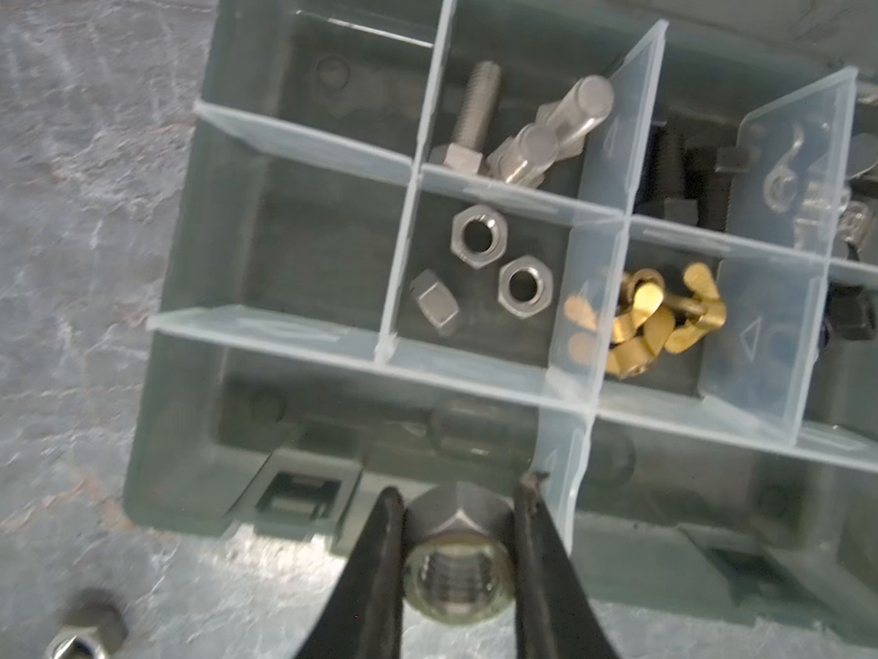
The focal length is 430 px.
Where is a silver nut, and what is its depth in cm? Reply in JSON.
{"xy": [524, 290], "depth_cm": 19.4}
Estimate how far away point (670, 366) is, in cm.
20.2
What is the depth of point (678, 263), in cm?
20.1
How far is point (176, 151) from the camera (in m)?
0.191
